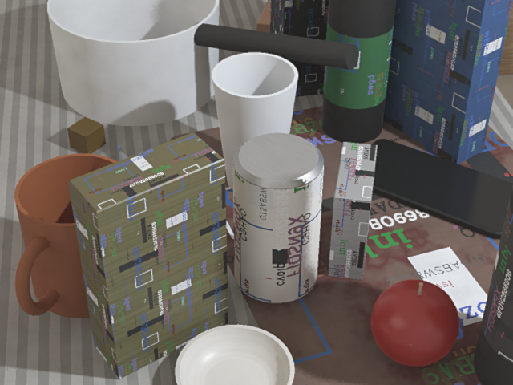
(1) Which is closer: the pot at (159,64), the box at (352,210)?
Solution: the box
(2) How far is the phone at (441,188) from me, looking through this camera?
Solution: 32.0 inches
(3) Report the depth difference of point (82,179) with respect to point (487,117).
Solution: -10.4 inches
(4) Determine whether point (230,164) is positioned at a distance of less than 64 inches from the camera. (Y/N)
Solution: Y
